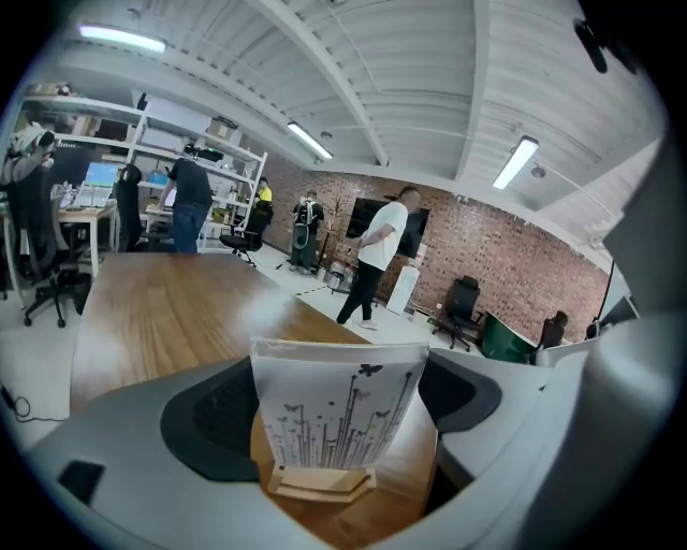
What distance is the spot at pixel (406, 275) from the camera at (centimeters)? 271.6 cm
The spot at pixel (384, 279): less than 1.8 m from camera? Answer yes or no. no
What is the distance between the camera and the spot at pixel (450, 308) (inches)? 91.7 in
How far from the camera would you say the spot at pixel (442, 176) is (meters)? 2.615 m
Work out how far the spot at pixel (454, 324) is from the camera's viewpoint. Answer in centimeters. 236.1 cm
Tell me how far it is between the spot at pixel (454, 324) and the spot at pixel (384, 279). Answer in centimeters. 155.4 cm
